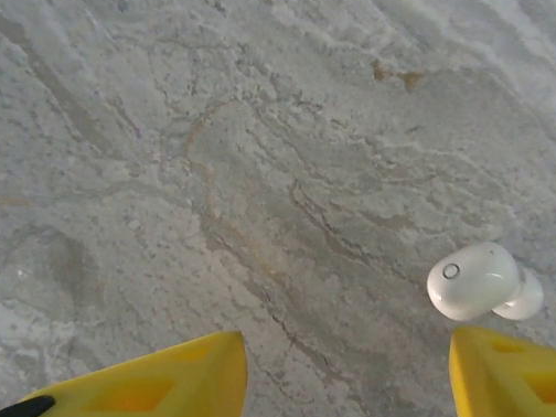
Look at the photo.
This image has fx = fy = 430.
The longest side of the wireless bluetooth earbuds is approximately 0.03m.
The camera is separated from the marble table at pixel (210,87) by 0.11m.
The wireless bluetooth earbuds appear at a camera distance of 0.10m.
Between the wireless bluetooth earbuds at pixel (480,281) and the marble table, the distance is 0.08m.
